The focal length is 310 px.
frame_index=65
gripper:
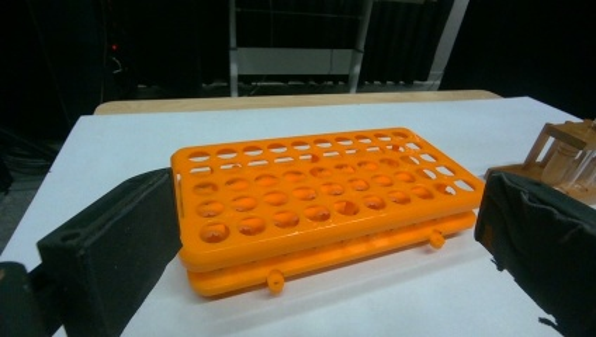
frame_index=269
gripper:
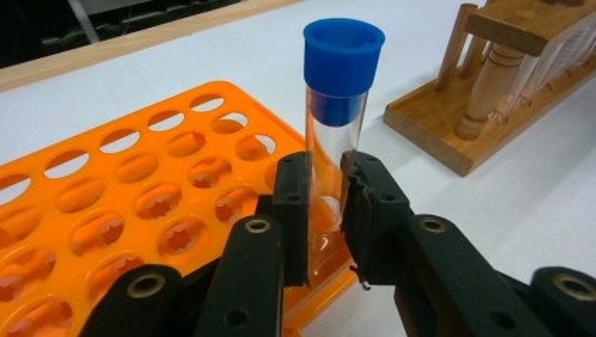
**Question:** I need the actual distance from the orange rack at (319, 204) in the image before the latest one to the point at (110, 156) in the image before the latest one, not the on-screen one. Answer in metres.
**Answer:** 0.241 m

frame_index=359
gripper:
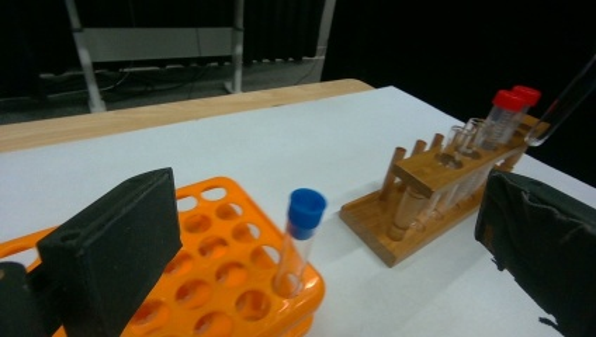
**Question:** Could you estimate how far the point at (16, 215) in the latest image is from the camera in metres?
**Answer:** 0.238 m

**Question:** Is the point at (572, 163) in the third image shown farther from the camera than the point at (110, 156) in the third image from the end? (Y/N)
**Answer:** Y

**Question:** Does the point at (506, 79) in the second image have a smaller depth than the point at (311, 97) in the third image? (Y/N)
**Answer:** Y

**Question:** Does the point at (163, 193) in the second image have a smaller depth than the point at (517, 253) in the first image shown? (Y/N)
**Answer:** N

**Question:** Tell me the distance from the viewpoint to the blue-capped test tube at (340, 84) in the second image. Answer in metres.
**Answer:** 0.056 m

